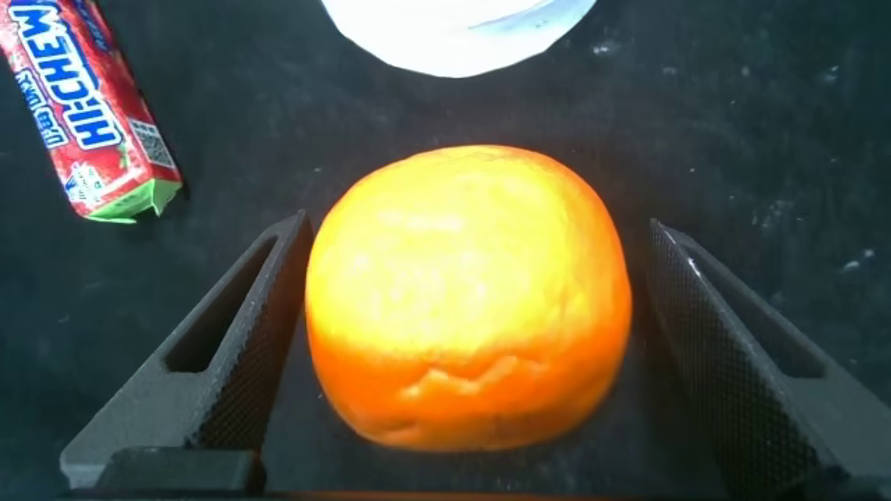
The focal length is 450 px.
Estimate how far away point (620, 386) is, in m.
0.139
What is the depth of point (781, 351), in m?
0.083
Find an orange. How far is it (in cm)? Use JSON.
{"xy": [468, 290], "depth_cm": 7.2}
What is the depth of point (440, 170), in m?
0.086
